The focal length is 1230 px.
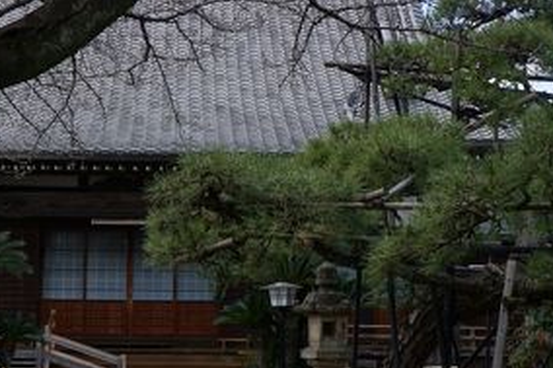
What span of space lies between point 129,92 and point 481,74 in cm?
1289

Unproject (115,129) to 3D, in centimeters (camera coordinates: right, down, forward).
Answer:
(-256, -87, 1942)

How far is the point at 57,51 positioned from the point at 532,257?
5310mm

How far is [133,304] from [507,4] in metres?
11.7

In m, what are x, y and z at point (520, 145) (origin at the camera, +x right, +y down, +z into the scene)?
(1.34, -0.21, 6.89)

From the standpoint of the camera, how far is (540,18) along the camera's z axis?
967cm

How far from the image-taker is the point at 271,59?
23503mm

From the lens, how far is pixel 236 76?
892 inches

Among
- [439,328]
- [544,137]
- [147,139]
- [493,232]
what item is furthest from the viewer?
[147,139]

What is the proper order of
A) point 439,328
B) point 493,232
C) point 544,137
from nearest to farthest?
1. point 544,137
2. point 493,232
3. point 439,328

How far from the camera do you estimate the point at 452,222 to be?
7314mm

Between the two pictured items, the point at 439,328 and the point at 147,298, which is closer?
the point at 439,328

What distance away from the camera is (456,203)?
7.10m

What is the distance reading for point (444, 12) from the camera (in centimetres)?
985

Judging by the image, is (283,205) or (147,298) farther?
(147,298)

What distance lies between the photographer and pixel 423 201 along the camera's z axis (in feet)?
25.1

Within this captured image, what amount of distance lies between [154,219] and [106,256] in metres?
11.9

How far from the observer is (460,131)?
853 cm

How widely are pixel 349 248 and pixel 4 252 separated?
877 cm

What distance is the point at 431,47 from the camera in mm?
9702

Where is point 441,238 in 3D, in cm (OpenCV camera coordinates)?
(97, 32, 740)

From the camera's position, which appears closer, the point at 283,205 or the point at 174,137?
the point at 283,205

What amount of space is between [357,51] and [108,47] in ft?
51.7
